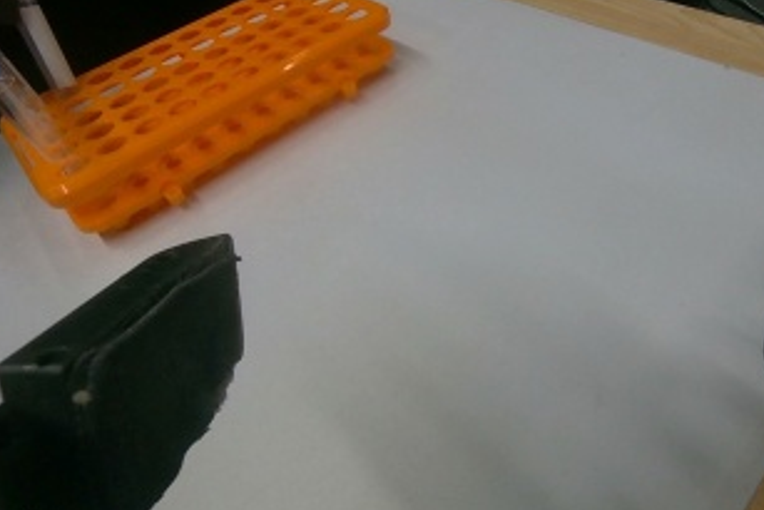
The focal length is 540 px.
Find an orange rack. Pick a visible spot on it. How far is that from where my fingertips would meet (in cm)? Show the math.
Where the fingertips would meet: pixel (489, 257), depth: about 11.2 cm
Orange rack: pixel (175, 108), depth: about 33.0 cm
Forward = object depth - fingertip depth = 33.0 - 11.2 = 21.8 cm
Right of the fingertips: about -17.5 cm
Down from the fingertips: about -7.9 cm
Total distance = sqrt(forward^2 + right^2 + down^2) = sqrt(21.8^2 + (-17.5)^2 + (-7.9)^2) = 29.0 cm
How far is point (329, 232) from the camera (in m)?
0.305
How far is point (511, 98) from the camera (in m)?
0.367
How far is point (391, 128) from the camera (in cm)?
36.3
